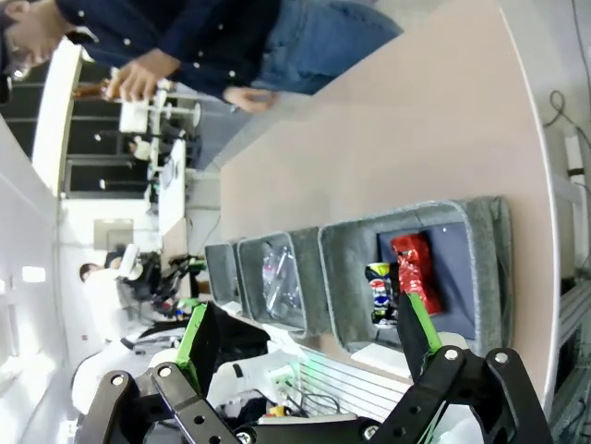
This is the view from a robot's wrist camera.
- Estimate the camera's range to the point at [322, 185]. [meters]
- about 0.725 m
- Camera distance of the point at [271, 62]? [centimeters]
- about 77.8 cm
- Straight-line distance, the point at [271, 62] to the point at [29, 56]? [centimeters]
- about 58.7 cm
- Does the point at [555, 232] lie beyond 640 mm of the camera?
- nope
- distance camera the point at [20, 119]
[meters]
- about 4.194 m
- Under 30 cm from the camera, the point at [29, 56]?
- nope
